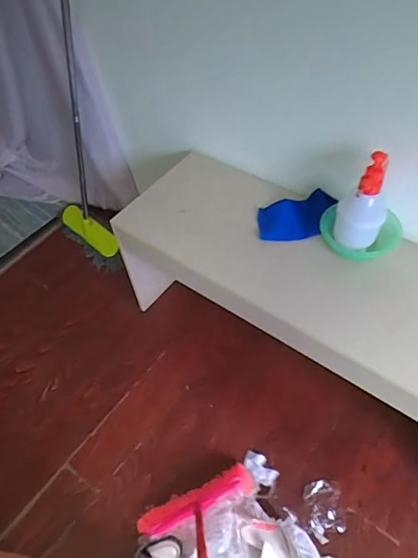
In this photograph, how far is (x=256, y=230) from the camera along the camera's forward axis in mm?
1268

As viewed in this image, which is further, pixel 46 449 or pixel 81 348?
pixel 81 348

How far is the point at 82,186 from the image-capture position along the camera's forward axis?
2.153 meters

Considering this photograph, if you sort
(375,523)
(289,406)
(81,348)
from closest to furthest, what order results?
(375,523)
(289,406)
(81,348)

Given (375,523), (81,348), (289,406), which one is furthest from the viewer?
(81,348)

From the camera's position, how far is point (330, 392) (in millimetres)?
1402

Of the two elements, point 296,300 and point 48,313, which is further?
point 48,313

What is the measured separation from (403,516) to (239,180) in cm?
107.6

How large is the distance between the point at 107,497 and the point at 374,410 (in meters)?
0.855

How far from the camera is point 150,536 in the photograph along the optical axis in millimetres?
1137

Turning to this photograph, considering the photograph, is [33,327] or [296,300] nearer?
[296,300]

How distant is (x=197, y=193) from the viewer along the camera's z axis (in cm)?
133.9

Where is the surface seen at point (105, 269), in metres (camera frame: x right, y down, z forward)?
(-0.439, -0.041, 1.840)

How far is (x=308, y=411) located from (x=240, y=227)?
2.081ft

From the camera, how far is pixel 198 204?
1364 millimetres

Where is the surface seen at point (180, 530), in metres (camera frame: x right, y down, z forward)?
(-0.074, 0.666, 1.148)

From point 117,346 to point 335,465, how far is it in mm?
835

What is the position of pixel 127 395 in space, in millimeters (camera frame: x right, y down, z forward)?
(-280, 398, 1482)

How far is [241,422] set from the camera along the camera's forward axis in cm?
137.6

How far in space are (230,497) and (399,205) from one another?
101.6cm

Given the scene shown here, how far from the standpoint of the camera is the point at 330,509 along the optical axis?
1198 mm

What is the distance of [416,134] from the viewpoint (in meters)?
1.254

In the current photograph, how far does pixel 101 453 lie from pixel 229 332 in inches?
21.90
